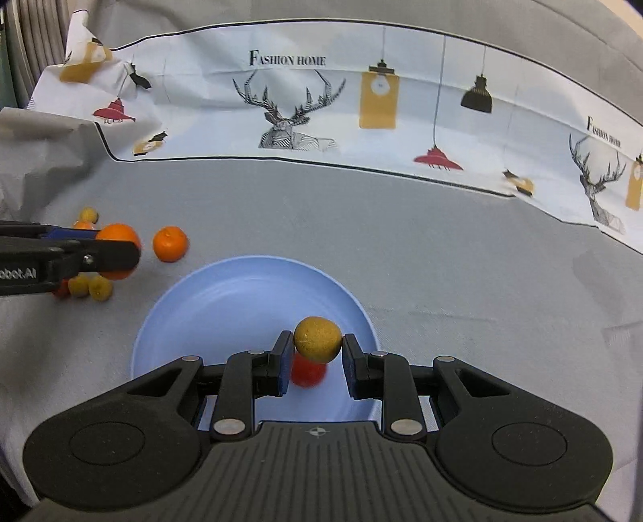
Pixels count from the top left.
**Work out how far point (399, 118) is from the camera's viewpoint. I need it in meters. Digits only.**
0.455

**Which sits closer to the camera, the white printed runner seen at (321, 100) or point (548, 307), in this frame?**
point (548, 307)

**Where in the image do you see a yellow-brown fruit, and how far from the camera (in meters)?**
(317, 339), 0.138 m

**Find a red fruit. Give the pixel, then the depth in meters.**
(307, 373), 0.214 m

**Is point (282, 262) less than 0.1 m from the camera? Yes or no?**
no

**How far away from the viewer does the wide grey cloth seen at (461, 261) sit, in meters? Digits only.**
0.310

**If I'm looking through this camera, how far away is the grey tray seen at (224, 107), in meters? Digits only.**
grey tray not visible

